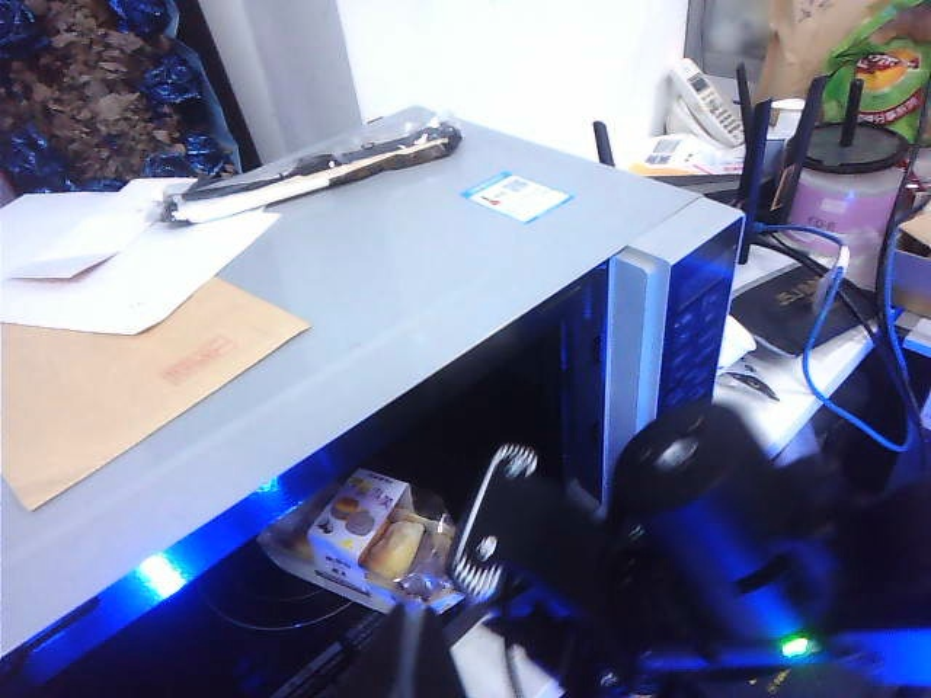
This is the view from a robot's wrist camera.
<question>How far in front of the tool tip does the brown envelope at (85, 393) sit along the gripper's pointing direction, ignoring sideways offset in centimeters? Return JSON.</question>
<answer>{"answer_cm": 20}</answer>
<question>Does reaching the brown envelope at (85, 393) mean moving the hand left or right? Return JSON.</question>
<answer>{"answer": "left"}</answer>
